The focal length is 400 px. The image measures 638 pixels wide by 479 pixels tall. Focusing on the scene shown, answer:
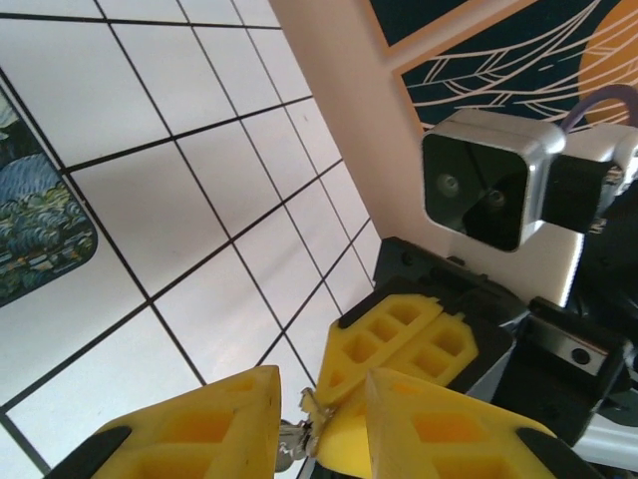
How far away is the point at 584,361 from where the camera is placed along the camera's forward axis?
14.3 centimetres

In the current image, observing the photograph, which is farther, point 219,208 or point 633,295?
point 219,208

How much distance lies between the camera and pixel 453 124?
5.51 inches

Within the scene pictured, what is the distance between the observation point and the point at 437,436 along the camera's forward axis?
0.240 feet

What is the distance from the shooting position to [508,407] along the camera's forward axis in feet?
0.527

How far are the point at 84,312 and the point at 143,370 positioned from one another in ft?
0.174

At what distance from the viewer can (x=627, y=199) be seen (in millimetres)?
187

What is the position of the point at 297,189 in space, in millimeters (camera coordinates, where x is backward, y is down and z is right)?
(-469, -62, -23)

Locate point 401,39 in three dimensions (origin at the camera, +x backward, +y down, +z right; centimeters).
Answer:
(-55.5, -28.6, 11.9)

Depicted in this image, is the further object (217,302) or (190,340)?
(217,302)

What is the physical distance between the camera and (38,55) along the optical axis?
256mm

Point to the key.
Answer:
[306,424]

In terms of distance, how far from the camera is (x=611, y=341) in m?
0.138

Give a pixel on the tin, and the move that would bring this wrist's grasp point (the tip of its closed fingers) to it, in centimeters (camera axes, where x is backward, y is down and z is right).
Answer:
(40,235), offset (-6.2, -3.7, -11.2)

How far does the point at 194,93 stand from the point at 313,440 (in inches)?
13.32

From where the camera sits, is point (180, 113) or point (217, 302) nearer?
point (217, 302)

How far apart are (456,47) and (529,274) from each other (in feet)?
1.568

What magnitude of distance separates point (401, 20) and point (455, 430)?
591 mm

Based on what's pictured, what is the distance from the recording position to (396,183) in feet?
2.100
